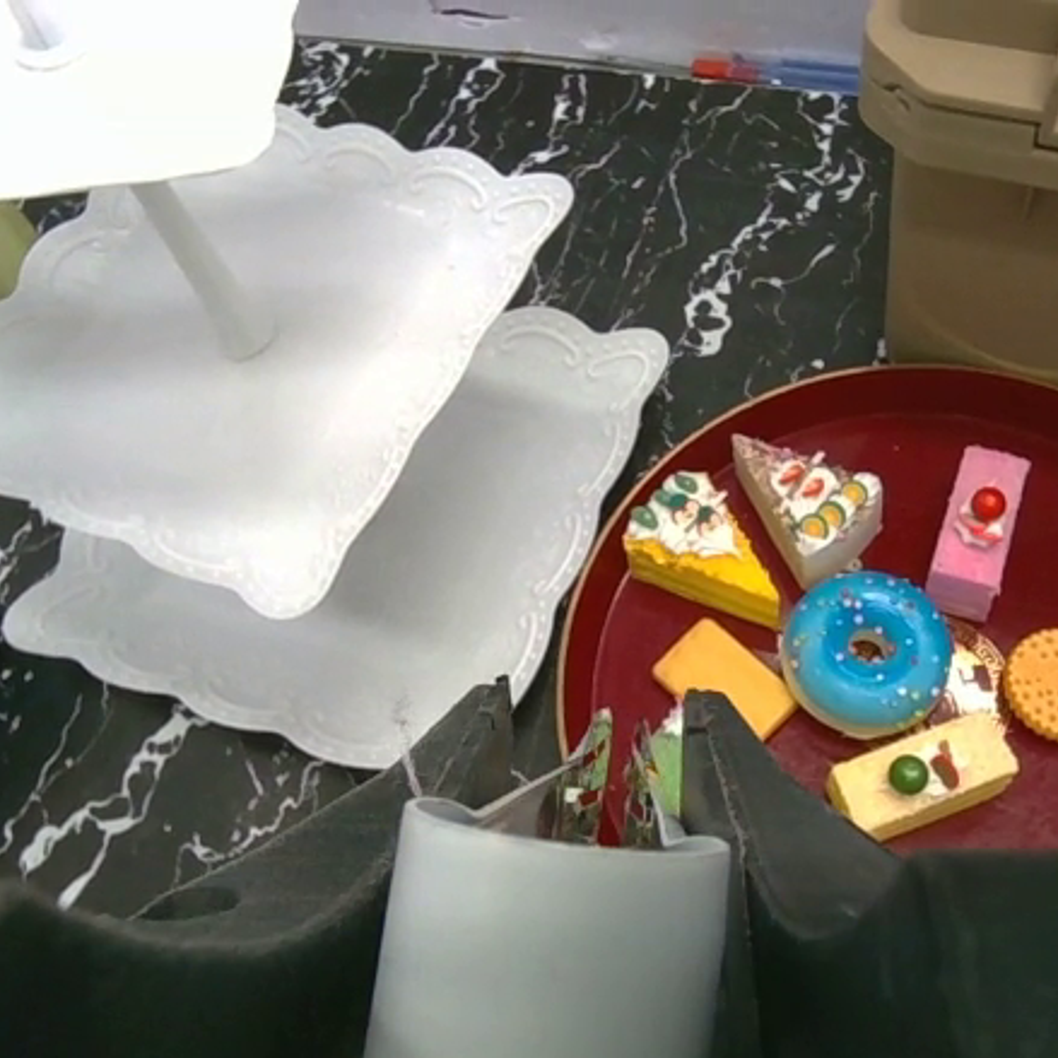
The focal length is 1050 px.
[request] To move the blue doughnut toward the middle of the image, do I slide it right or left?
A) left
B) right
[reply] A
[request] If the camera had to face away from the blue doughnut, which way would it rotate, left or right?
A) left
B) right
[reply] A
